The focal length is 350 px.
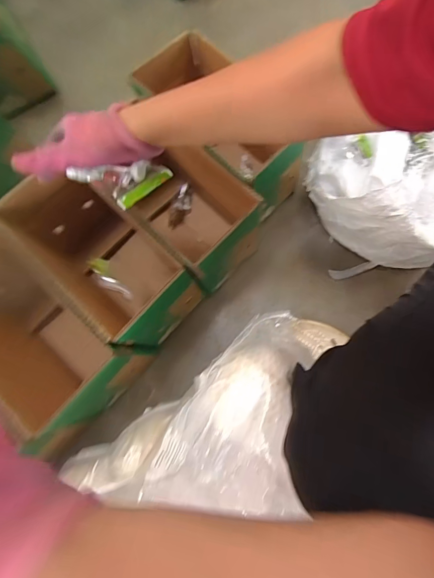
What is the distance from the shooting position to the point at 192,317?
0.724 m

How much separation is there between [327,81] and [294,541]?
1.007ft

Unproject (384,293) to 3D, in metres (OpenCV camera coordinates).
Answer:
(0.333, 0.007, 0.640)

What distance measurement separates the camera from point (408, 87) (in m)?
0.194

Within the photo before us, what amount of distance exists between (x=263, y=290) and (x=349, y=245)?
19.4 centimetres

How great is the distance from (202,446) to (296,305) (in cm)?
32.0

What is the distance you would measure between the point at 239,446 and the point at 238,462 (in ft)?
0.056

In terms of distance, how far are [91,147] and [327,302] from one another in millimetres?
489

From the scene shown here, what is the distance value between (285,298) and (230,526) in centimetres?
50.6

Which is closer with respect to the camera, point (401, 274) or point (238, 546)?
point (238, 546)

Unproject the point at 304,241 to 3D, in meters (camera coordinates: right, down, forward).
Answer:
(0.186, -0.102, 0.689)

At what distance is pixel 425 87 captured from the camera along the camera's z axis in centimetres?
18.7

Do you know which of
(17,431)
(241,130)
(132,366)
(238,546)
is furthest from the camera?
(132,366)

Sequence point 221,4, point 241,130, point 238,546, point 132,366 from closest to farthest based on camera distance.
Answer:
point 238,546, point 241,130, point 132,366, point 221,4

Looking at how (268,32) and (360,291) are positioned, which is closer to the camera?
(360,291)

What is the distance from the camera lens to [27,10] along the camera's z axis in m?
0.874

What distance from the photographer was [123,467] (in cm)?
56.9

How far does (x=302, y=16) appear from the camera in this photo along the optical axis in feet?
2.523

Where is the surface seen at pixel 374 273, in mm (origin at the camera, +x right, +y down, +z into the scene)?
(318, -34, 651)

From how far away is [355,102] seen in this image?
0.254 m

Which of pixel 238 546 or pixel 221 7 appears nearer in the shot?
pixel 238 546

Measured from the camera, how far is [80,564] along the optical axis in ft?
0.571

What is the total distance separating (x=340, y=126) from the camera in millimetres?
282
